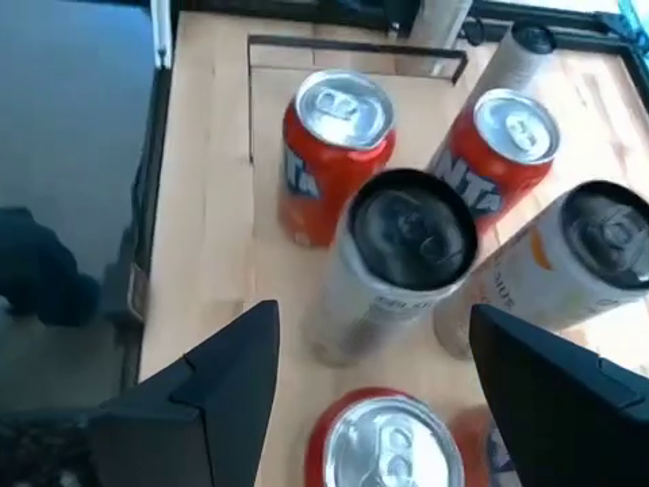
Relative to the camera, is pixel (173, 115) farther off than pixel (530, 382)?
Yes.
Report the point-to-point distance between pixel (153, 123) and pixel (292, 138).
Approx. 36.5 centimeters.
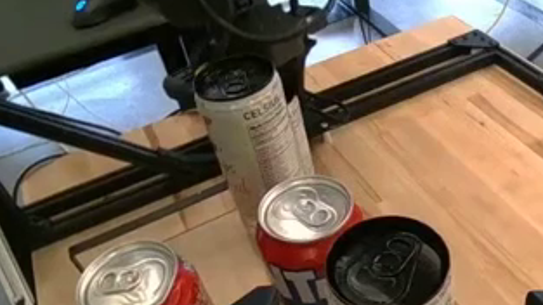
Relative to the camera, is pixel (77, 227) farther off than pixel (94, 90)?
No.
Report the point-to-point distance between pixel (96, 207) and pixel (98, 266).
Approx. 48.1 centimeters.
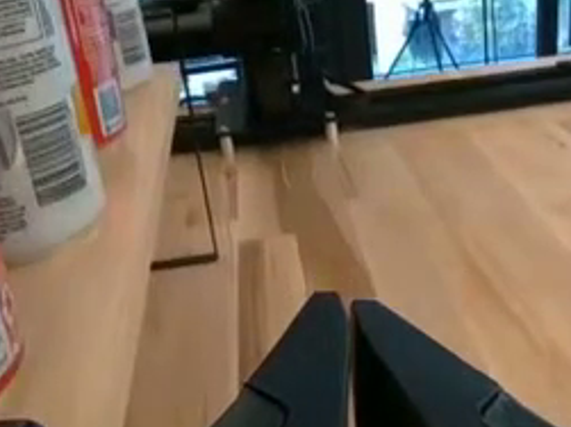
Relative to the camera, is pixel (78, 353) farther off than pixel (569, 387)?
No.
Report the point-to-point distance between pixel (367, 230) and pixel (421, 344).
Approx. 46.8 centimeters.
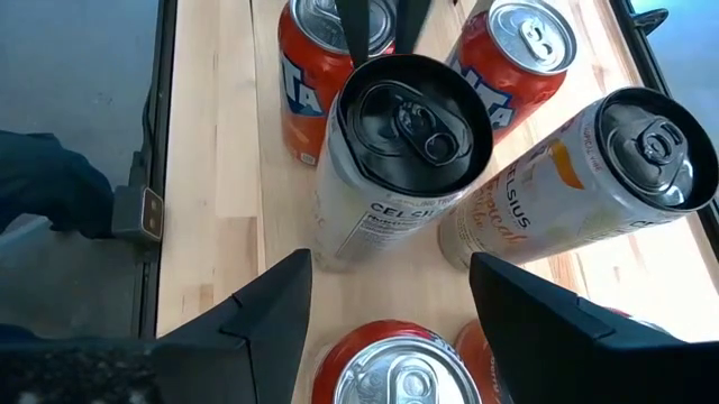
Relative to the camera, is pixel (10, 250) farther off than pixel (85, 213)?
Yes.
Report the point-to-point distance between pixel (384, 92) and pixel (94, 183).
Approx. 89.8 centimeters.
